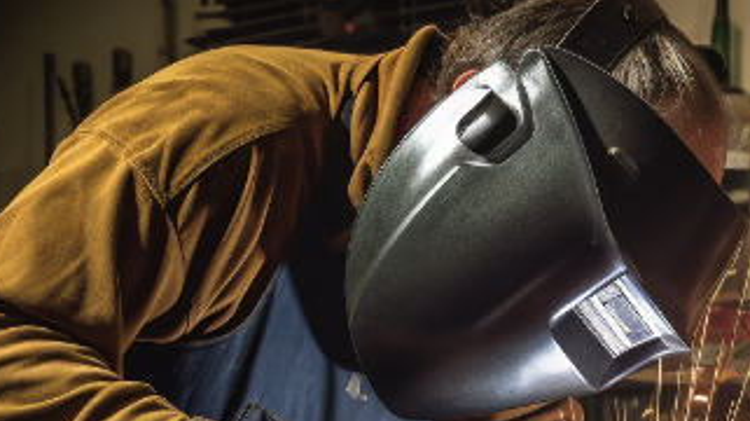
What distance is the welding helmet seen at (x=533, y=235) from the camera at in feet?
6.4
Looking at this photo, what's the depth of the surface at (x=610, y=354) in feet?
6.6
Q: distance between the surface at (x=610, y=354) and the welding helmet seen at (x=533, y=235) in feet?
0.4
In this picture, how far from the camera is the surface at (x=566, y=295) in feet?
6.5
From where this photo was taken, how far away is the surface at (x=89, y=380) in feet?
6.7
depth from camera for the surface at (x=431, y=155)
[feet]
6.6
